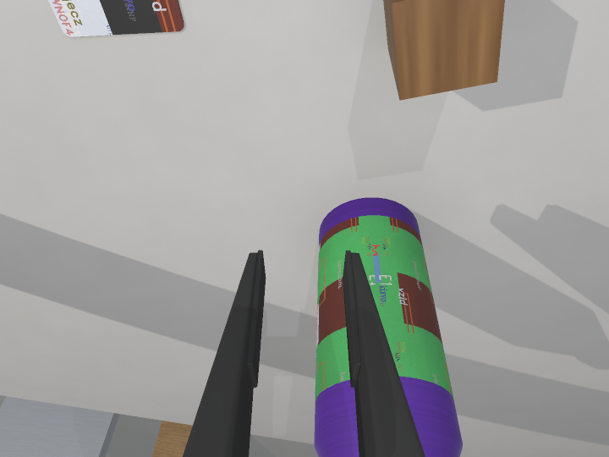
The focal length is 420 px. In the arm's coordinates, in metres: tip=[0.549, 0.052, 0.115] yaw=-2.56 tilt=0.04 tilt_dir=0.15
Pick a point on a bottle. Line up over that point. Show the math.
Bottle: at (402, 320)
Going straight down, the gripper lands at: (313, 90)
Gap right in the image ≈ 0.043 m
Gap up in the image ≈ -0.067 m
Image right, in the arm's axes = (cos(yaw), sin(yaw)) = (cos(-2.56), sin(-2.56)) = (-0.836, -0.549)
Image up, in the arm's axes = (-sin(yaw), cos(yaw)) = (0.549, -0.836)
Move = gap right * image right + gap up * image up = 0.043 * (-0.836, -0.549) + (-0.067) * (0.549, -0.836) = (-0.073, 0.032) m
New position = tip + move = (0.549, 0.052) + (-0.073, 0.032) = (0.476, 0.084) m
Length of the move = sqrt((-0.073)^2 + 0.032^2) = 0.080 m
Lined up to begin with (within 0.02 m)? 0.080 >= 0.02, so no
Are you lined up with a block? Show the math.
Block: at (443, 44)
Going straight down, the gripper lands at: (313, 90)
Gap right in the image ≈ 0.043 m
Gap up in the image ≈ 0.040 m
Image right, in the arm's axes = (cos(yaw), sin(yaw)) = (cos(-2.56), sin(-2.56)) = (-0.836, -0.549)
Image up, in the arm's axes = (-sin(yaw), cos(yaw)) = (0.549, -0.836)
Move = gap right * image right + gap up * image up = 0.043 * (-0.836, -0.549) + 0.040 * (0.549, -0.836) = (-0.014, -0.057) m
New position = tip + move = (0.549, 0.052) + (-0.014, -0.057) = (0.535, -0.005) m
Length of the move = sqrt((-0.014)^2 + (-0.057)^2) = 0.059 m
Lined up (within 0.02 m)? 0.059 >= 0.02, so no
